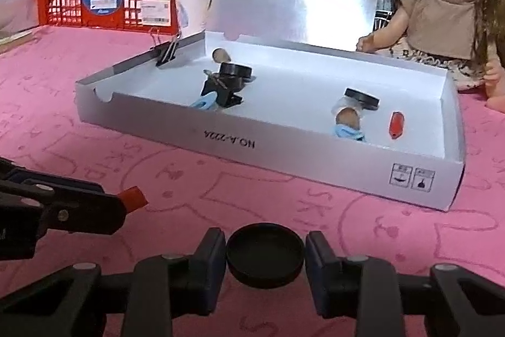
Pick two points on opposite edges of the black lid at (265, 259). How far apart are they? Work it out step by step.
Real size ≈ 2.6 cm
Endpoints: (265, 223), (265, 288)
Size in pixels = 288 - 223 = 65 px
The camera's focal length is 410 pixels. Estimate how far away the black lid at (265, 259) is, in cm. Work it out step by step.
Distance = focal length × real size / size in pixels = 410 × 2.6 / 65 = 16.4 cm
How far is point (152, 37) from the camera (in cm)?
63.3
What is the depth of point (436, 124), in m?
0.359
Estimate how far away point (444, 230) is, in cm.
22.7
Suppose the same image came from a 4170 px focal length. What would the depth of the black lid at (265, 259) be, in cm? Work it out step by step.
Distance = focal length × real size / size in pixels = 4170 × 2.6 / 65 = 166.8 cm
